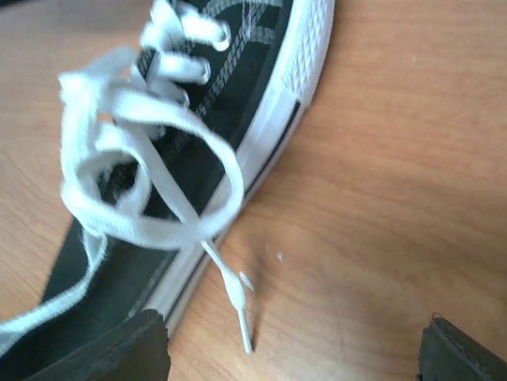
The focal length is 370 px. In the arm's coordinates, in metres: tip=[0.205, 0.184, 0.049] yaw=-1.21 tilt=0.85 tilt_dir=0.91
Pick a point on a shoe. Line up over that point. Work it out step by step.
Shoe: at (208, 106)
Going straight down, the gripper lands at: (356, 326)
Error right in the image ≈ -0.049 m
Error up in the image ≈ 0.085 m
Image right, in the arm's axes = (cos(yaw), sin(yaw)) = (cos(-1.21), sin(-1.21)) = (0.353, -0.936)
Image up, in the arm's axes = (-sin(yaw), cos(yaw)) = (0.936, 0.353)
Move = error right × image right + error up × image up = -0.049 × (0.353, -0.936) + 0.085 × (0.936, 0.353) = (0.062, 0.076) m
New position = tip + move = (0.205, 0.184) + (0.062, 0.076) = (0.267, 0.260) m
Length of the move = √(0.062² + 0.076²) = 0.098 m
Lined up already (within 0.02 m)? 0.098 ≥ 0.02, so no
